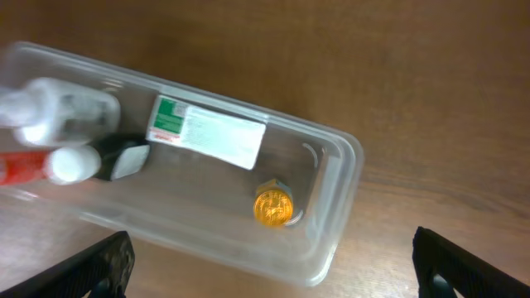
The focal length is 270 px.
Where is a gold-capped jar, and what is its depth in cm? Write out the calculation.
Pixel: (273, 206)
Edge pixels: (254, 202), (292, 202)
Size in the image = 292 − 254 = 38 px
True size ≈ 3.8 cm
Depth = focal length × true size / size in the image = 270 × 3.8 / 38 = 27.0 cm
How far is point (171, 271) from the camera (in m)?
0.333
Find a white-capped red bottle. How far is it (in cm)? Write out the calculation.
Pixel: (34, 165)
Edge pixels: (24, 152), (26, 181)
Size in the image = √((26 − 24)² + (181 − 152)²) = 29 px
True size ≈ 2.6 cm
Depth = focal length × true size / size in the image = 270 × 2.6 / 29 = 24.2 cm
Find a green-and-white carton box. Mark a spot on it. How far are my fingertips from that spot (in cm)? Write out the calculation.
Where the fingertips would meet: at (262, 246), depth ≈ 9.5 cm
Green-and-white carton box: at (207, 131), depth ≈ 29.1 cm
Forward = object depth − fingertip depth = 29.1 − 9.5 = 19.6 cm
Right of the fingertips ≈ -5.9 cm
Down from the fingertips ≈ -5.3 cm
Distance = √(forward² + right² + down²) = √(19.6² + (-5.9)² + (-5.3)²) = 21.1 cm
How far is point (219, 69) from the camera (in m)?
0.323
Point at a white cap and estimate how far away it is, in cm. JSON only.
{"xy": [73, 165], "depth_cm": 21.6}
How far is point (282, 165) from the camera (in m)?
0.321
